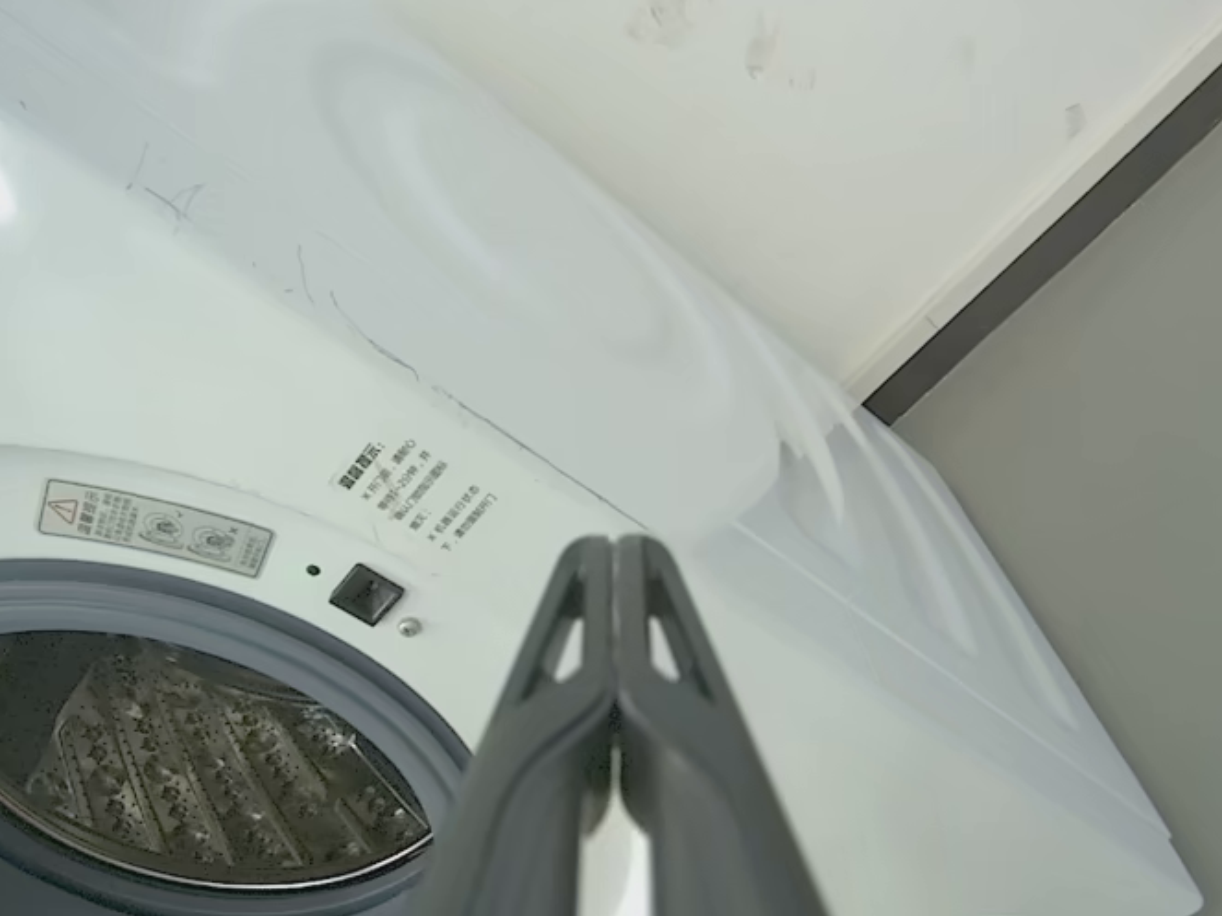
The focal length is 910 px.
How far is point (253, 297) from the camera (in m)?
0.27
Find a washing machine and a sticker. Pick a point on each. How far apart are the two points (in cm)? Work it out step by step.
Washing machine: at (63, 371), depth ≈ 28.4 cm
Sticker: at (96, 515), depth ≈ 33.8 cm
Offset across the image ≈ 4.9 cm
Depth offset = 33.8 − 28.4 = 5.4 cm
Straight-line distance = √(offset across the image² + depth offset²) = √(4.9² + 5.4²) = 7.3 cm
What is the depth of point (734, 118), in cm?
84.4
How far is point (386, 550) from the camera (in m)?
0.35
